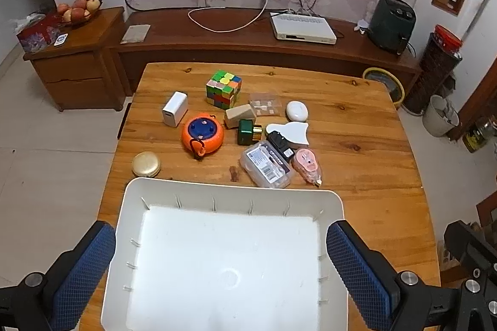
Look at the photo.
Operator: Say whether the orange round toy appears up or down from the white tray at 221,275 in the image.
Robot: up
Operator: Is the gripper opening of 18 cm wide enough to fit around the orange round toy?
Robot: yes
Operator: how far and which way, in camera directions (left/right, up/down, forward/back), is the color cube at 223,87 from the white tray at 221,275?
Robot: right 0.6 cm; up 34.3 cm; forward 15.1 cm
